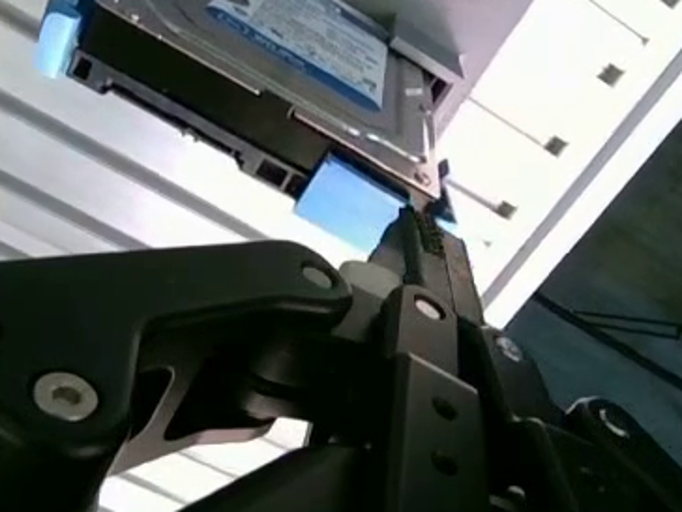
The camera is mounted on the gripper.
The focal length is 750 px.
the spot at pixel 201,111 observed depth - 196 mm
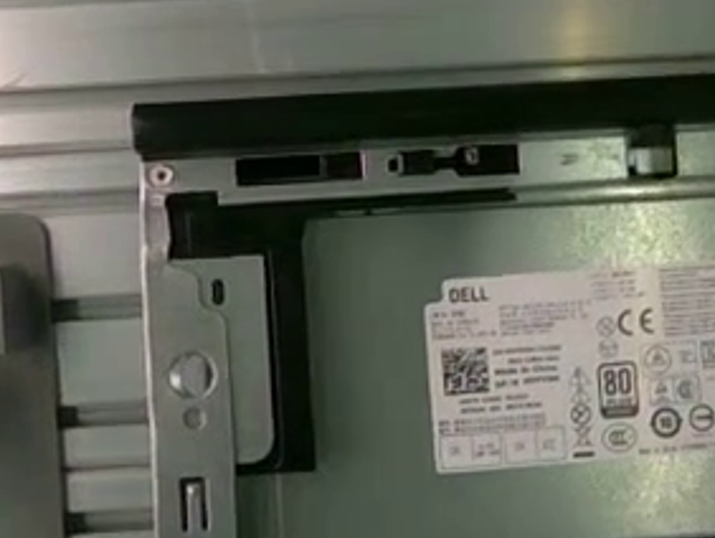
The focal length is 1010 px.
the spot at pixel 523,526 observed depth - 231 mm
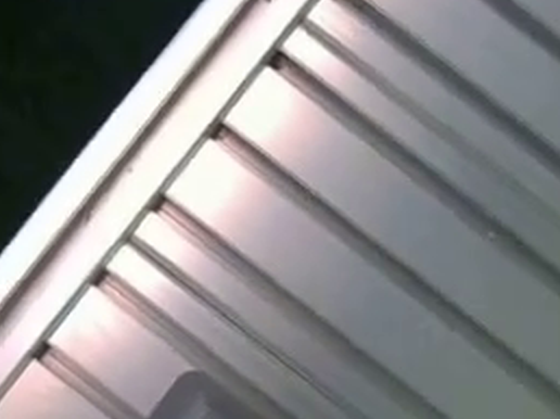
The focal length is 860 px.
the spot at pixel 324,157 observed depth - 378 mm
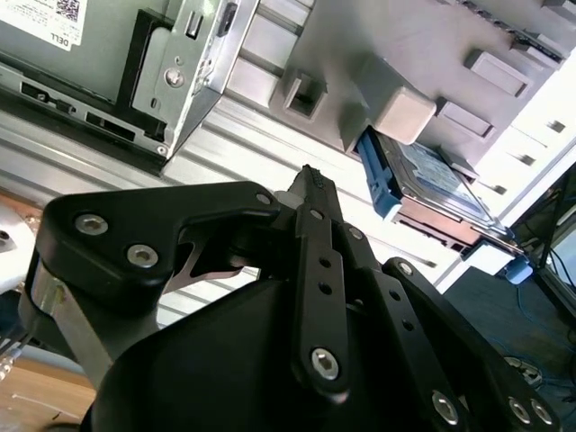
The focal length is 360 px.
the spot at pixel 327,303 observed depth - 81 mm
